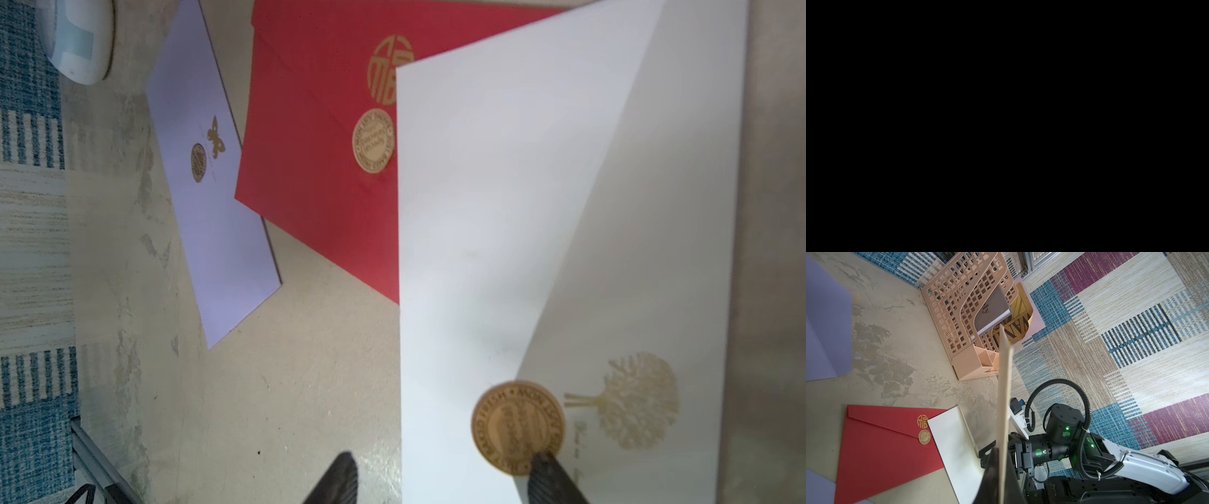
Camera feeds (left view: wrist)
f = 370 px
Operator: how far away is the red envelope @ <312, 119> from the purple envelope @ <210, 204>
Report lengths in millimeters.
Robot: I get 121 mm.
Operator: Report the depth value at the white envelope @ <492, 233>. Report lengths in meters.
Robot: The depth is 0.129 m.
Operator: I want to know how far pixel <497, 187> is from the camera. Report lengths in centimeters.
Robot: 12.7 cm from the camera.
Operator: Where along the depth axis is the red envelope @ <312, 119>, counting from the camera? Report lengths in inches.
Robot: About 7.8 in from the camera.
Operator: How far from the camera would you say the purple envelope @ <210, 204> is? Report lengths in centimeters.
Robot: Approximately 27.5 cm.
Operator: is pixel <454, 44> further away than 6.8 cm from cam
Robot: Yes
